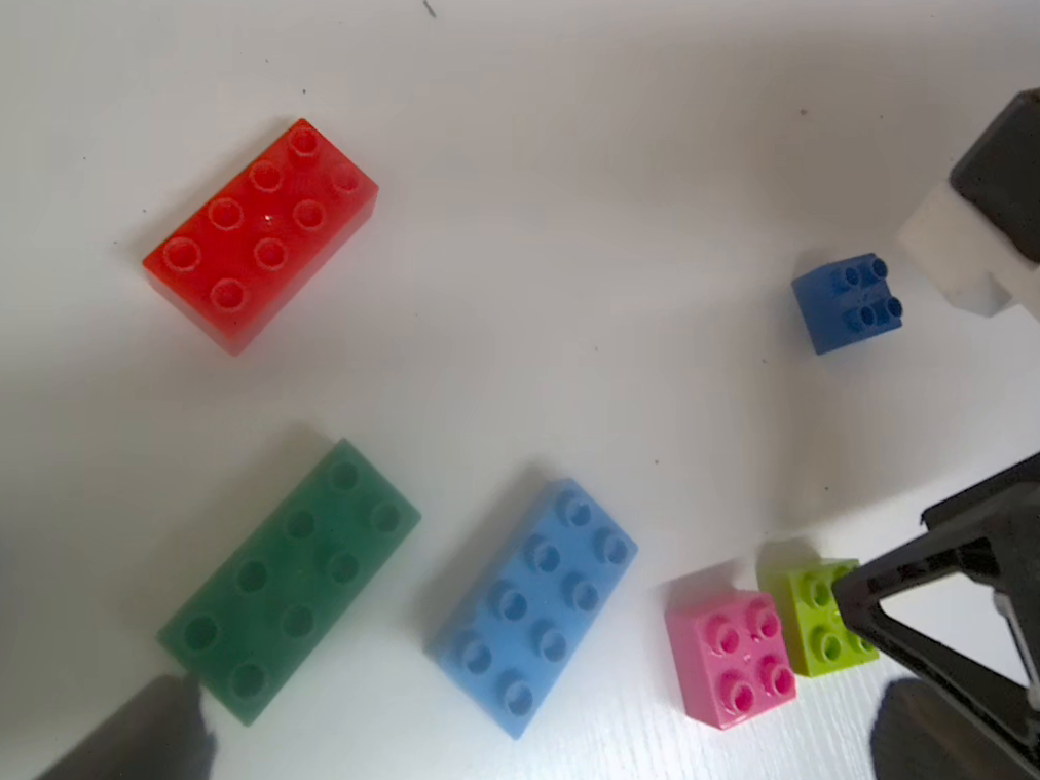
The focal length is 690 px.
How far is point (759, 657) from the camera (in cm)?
22.5
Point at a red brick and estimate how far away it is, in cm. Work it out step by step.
Pixel: (264, 232)
Endpoints: (184, 313), (340, 150)
Apparent size = √((340 − 184)² + (313 − 150)²) = 226 px
Physical size ≈ 6.5 cm
Distance from the camera = focal length × physical size / apparent size = 690 × 6.5 / 226 = 19.8 cm
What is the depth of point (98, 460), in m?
0.189
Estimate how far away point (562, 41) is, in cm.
28.2
